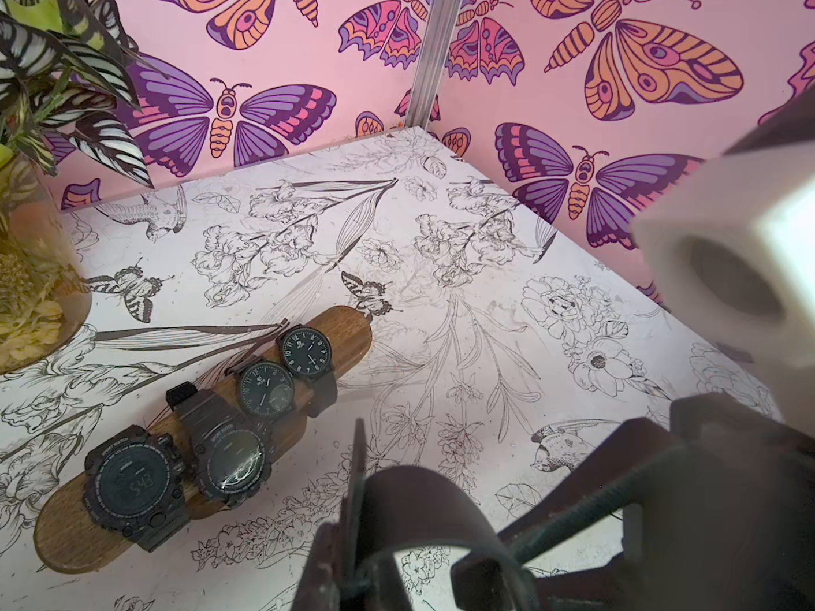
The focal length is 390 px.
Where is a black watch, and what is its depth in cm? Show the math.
Pixel: (134, 500)
Edges: (108, 440), (168, 537)
Size in pixels = √((168 - 108)² + (537 - 440)²) = 114 px
True size ≈ 6.5 cm
Distance = focal length · true size / size in pixels = 390 · 6.5 / 114 = 22.2 cm
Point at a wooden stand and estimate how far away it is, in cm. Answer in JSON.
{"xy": [77, 546], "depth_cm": 21.4}
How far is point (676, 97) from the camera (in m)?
0.472
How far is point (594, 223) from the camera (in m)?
0.604
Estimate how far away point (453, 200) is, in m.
0.627
